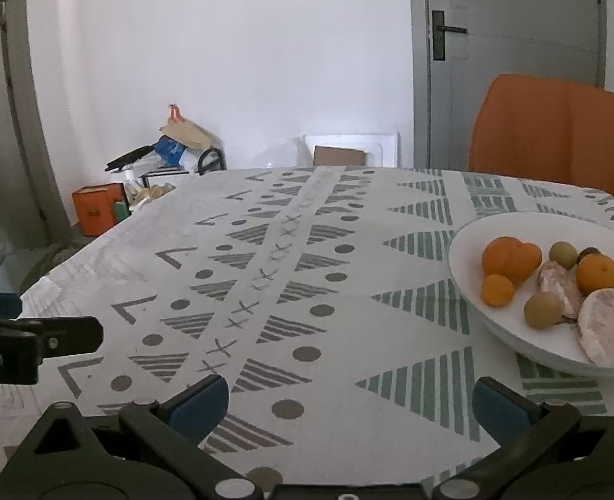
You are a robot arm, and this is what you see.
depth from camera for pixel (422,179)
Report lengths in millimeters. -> 515 mm
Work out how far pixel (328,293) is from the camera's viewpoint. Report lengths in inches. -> 12.0 in
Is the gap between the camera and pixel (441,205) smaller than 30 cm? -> No
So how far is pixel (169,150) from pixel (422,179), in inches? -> 64.8 in
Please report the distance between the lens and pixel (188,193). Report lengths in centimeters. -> 58.7 cm
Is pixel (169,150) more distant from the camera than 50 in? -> Yes
